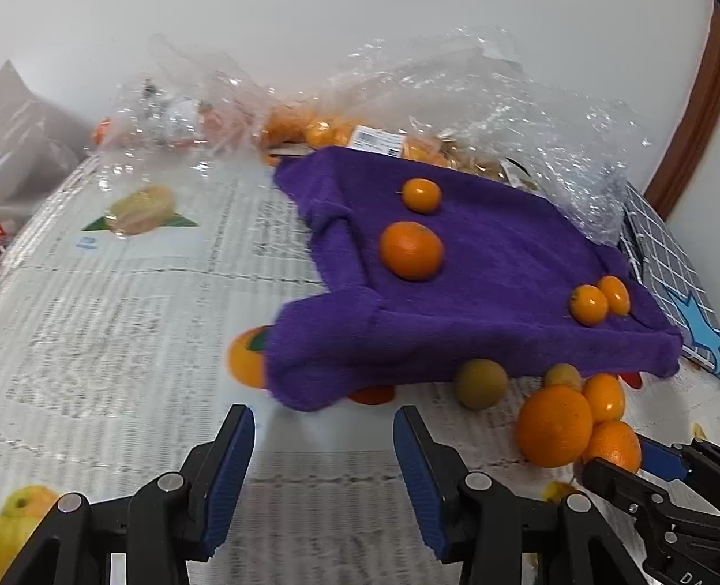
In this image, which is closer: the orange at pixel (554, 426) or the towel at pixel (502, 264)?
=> The orange.
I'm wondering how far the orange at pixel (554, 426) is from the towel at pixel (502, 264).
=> 17 cm.
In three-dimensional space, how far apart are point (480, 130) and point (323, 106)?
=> 20 cm.
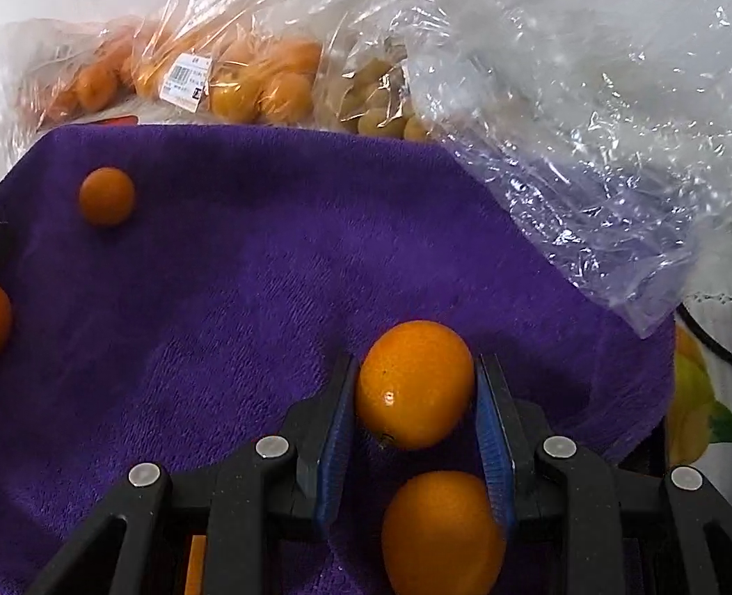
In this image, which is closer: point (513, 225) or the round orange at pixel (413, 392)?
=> The round orange at pixel (413, 392).
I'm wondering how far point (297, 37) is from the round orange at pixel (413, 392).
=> 24 cm.
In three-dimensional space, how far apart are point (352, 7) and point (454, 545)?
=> 27 cm.
